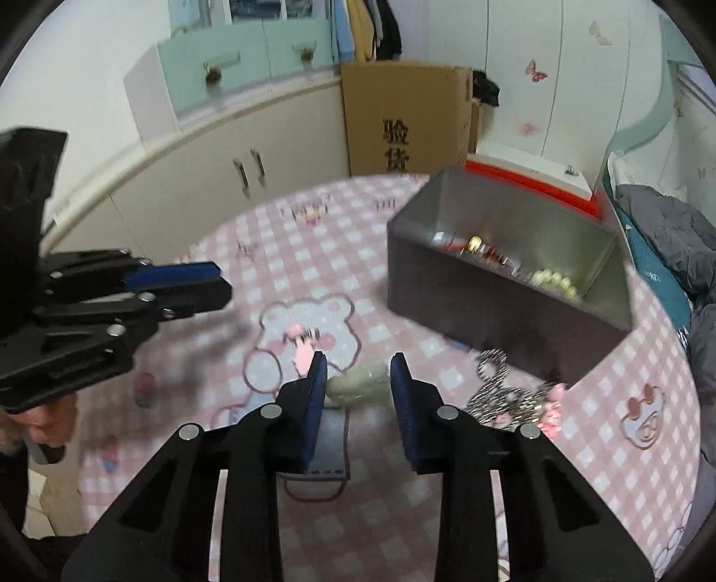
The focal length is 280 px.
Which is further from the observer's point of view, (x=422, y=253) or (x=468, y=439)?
(x=422, y=253)

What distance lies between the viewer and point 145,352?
17.3cm

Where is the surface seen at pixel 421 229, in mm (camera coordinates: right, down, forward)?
(45, -43, 186)

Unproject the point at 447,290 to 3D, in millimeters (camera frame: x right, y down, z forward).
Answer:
(47, -1, 140)

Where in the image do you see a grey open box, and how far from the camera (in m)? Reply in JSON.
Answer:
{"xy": [506, 287], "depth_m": 0.115}

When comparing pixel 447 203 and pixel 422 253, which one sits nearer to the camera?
pixel 422 253

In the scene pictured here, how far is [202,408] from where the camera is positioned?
145mm

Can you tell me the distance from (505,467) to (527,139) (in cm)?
166.8

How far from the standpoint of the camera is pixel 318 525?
0.329 ft

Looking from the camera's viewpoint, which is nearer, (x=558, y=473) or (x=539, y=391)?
(x=558, y=473)

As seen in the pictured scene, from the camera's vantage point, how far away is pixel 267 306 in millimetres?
197

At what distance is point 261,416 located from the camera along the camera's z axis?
74mm

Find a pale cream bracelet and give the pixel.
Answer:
[358, 383]

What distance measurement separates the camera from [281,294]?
203mm

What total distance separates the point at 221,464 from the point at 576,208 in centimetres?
147.2

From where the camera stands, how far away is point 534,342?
0.124 metres

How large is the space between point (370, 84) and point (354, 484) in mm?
1070

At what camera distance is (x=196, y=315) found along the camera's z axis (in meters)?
0.196

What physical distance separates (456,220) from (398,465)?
0.182 metres
